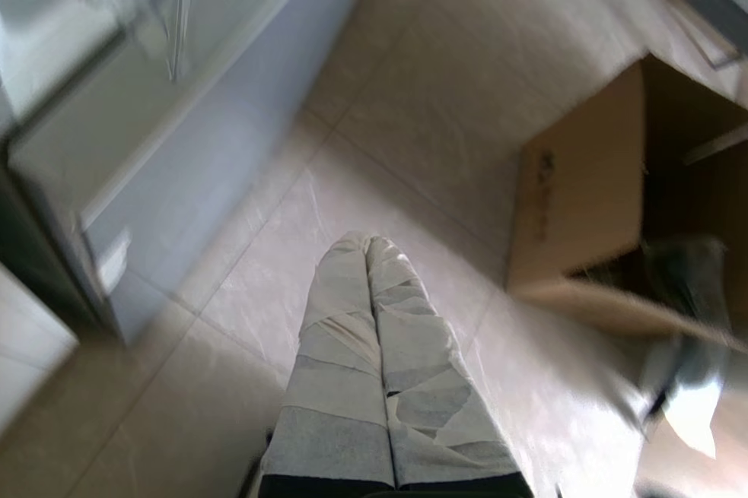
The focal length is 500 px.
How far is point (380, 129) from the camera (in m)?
1.370
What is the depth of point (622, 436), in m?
1.361
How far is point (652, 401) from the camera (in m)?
1.360
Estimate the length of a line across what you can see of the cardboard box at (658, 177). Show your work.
Actual size ≈ 64.9 cm
Edge pixels: (639, 334), (673, 67)
Apparent size = √((673 − 639)² + (334 − 67)²) = 269 px
